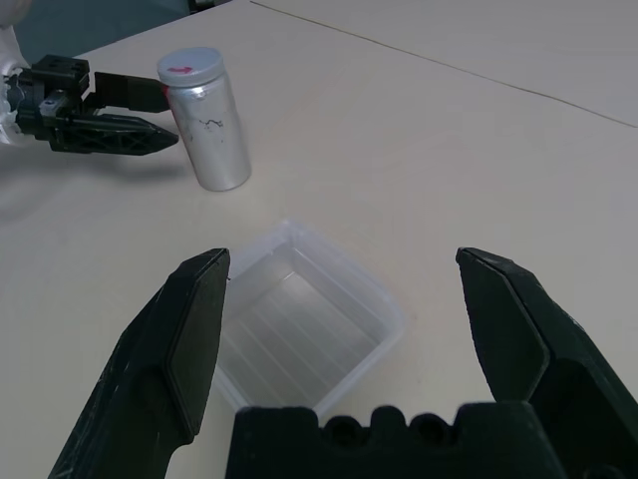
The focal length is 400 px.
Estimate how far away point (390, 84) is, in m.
0.496
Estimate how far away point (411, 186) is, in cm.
35.4
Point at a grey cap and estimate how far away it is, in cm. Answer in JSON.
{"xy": [189, 67], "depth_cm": 30.4}
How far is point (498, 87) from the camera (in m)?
0.469
